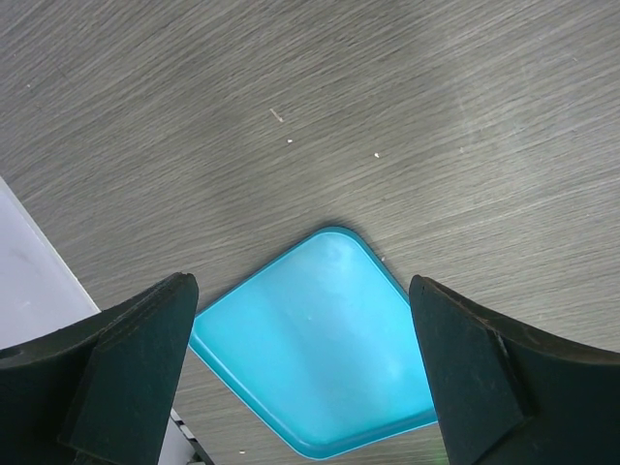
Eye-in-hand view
The estimated depth of the surface at (314,346) from the camera is 310 mm.
The front-to-back separation from the surface at (526,306) back to the surface at (99,289) is 88 mm.
Of the surface at (13,277) and the surface at (378,142), the one with the larger depth is the surface at (13,277).
The direct distance between the surface at (157,200) and the surface at (605,170) works out to 289 mm.
